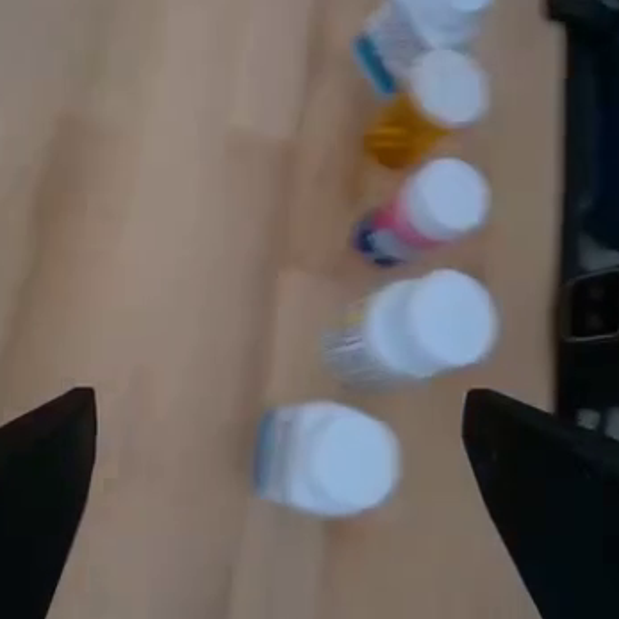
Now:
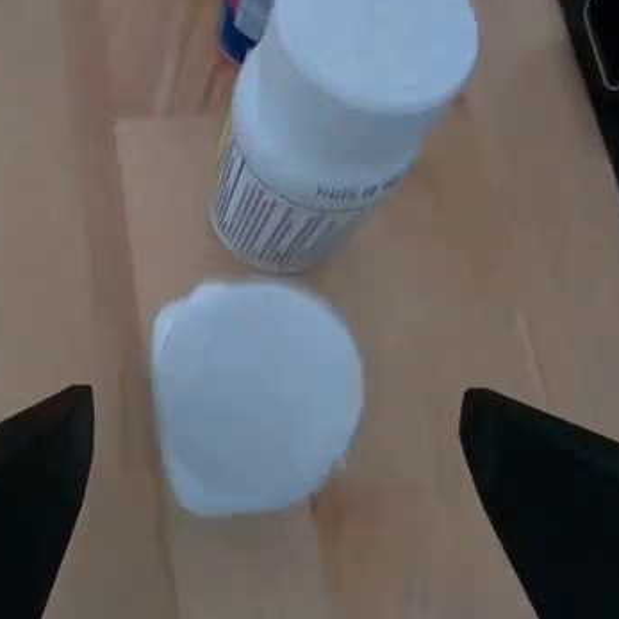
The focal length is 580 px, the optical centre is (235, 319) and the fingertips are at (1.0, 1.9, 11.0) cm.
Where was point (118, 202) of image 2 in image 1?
[272, 321]
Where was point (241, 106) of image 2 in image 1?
[371, 319]
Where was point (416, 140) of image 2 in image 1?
[451, 370]
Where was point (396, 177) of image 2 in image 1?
[433, 377]
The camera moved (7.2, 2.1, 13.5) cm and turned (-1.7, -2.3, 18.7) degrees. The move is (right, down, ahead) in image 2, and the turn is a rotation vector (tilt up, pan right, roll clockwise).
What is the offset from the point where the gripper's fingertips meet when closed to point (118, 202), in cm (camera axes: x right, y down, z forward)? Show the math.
Match in image 1: (272, 321)
Lens distortion: small
Without the rotation = (272, 321) rotated by (1.7, 2.3, -18.7) degrees = (291, 288)
Shift in x = 291 - 118 = 173 px
Pixels from centre = 291 - 235 = 56 px
Depth = (focal length * move right - pixels from centre * move ahead) / shift = (580 * 7.2 - 56 * 13.5) / 173 = (4176 - 756) / 173 = 3420 / 173 = 19.8 cm
Right of the camera = (x - centre x) * depth / focal length = (118 - 235) * 19.8 / 580 = -4.0 cm
Down from the camera = (y - centre y) * depth / focal length = (202 - 319) * 19.8 / 580 = -4.0 cm
Offset = (right, down, depth) - fingertips = (-4.0, -4.0, 19.8) - (1.0, 1.9, 11.0) = (-5.0, -5.9, 8.8) cm
Between the fingers? no
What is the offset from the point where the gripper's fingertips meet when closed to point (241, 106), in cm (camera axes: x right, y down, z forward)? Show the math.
Match in image 1: (371, 319)
Lens distortion: small
Without the rotation = (371, 319) rotated by (1.7, 2.3, -18.7) degrees = (386, 254)
Shift in y = 254 - 106 = 148 px
Pixels from centre = 254 - 319 = -65 px
Depth = (focal length * move down - pixels from centre * move ahead) / shift = (580 * 2.1 - (-65) * 13.5) / 148 = (1218 - (-877.5)) / 148 = 2095.5 / 148 = 14.2 cm
Right of the camera = (x - centre x) * depth / focal length = (241 - 235) * 14.2 / 580 = 0.1 cm
Down from the camera = (y - centre y) * depth / focal length = (106 - 319) * 14.2 / 580 = -5.2 cm
Offset = (right, down, depth) - fingertips = (0.1, -5.2, 14.2) - (1.0, 1.9, 11.0) = (-0.9, -7.1, 3.2) cm
Between the fingers? no
